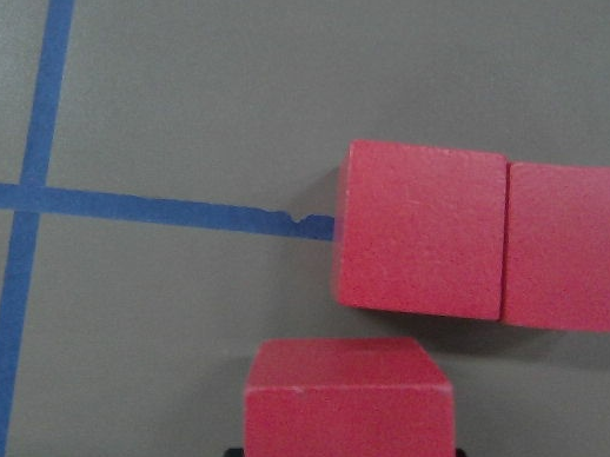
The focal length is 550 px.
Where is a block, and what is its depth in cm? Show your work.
Pixel: (325, 399)
Edges: (245, 398), (452, 398)
Apparent span = 452 - 245 = 207 px
Physical span ≈ 5.1 cm
Distance = focal length * physical span / apparent span = 550 * 5.1 / 207 = 13.6 cm
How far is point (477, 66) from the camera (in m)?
0.22
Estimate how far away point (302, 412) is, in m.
0.13
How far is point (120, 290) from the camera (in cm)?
20.8
